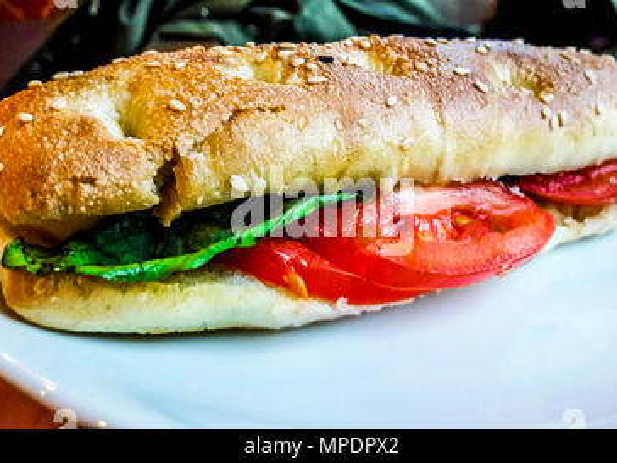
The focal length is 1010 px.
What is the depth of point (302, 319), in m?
0.290
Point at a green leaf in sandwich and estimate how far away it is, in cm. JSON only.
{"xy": [158, 241], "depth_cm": 27.8}
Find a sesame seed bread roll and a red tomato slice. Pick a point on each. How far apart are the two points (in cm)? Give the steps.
Sesame seed bread roll: pixel (304, 122), depth ≈ 28.4 cm
Red tomato slice: pixel (439, 236), depth ≈ 30.2 cm
Offset across the image ≈ 5.1 cm
Depth offset = 30.2 − 28.4 = 1.8 cm
Distance = √(offset across the image² + depth offset²) = √(5.1² + 1.8²) = 5.4 cm
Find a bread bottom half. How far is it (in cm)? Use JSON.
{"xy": [212, 282], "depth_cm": 28.3}
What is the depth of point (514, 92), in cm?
32.1
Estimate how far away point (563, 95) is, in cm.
32.8
